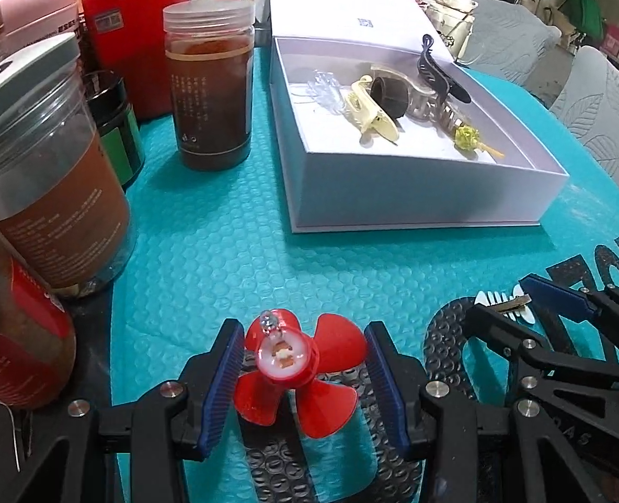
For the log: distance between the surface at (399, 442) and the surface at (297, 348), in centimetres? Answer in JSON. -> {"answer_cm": 4.2}
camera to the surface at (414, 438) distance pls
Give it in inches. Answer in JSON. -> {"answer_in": 2.6}
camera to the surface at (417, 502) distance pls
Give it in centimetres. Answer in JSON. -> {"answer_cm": 10.7}
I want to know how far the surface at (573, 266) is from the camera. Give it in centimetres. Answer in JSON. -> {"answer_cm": 21.1}
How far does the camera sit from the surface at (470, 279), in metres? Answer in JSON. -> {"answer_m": 0.190}
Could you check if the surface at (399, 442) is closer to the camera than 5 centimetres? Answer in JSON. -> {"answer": false}
